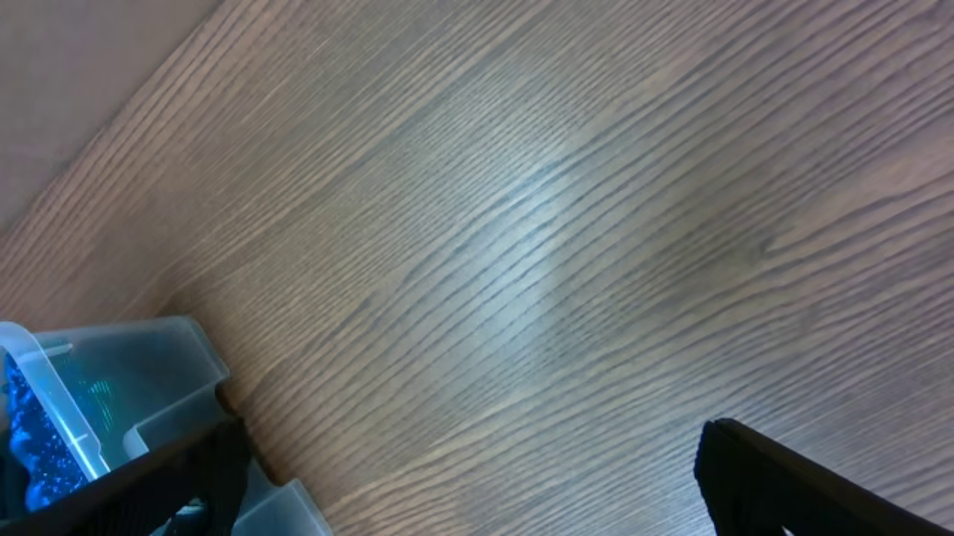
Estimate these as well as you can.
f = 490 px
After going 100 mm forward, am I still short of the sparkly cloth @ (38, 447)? yep
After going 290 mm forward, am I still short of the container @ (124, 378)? nope
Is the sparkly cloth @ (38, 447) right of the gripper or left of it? left
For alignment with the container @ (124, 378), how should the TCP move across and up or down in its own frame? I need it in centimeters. 24.2 left; 13.7 down
